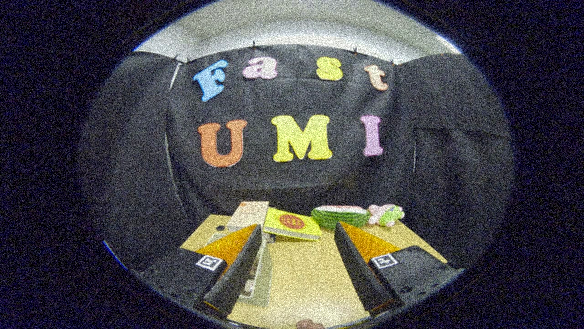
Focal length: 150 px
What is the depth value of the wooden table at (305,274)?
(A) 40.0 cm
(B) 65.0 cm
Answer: A
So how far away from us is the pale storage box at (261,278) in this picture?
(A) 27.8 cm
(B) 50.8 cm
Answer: A
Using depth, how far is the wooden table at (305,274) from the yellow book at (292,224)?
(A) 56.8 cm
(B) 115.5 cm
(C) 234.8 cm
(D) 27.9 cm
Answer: D
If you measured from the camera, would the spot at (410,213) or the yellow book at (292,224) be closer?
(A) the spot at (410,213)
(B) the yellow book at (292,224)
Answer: B
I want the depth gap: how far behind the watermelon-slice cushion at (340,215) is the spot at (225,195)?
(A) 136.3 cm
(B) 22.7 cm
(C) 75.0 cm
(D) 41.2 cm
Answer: B
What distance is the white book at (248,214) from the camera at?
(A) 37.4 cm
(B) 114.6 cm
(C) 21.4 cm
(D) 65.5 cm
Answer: D
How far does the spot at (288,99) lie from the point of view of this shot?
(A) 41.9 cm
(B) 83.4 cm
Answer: B
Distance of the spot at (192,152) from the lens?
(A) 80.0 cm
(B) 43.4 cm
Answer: A
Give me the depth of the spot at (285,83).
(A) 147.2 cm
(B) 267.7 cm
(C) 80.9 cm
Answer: C
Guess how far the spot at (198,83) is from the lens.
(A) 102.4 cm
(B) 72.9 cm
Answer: B
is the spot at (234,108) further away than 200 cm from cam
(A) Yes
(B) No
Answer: B
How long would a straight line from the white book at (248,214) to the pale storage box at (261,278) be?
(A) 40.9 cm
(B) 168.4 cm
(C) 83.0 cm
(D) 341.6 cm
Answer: A
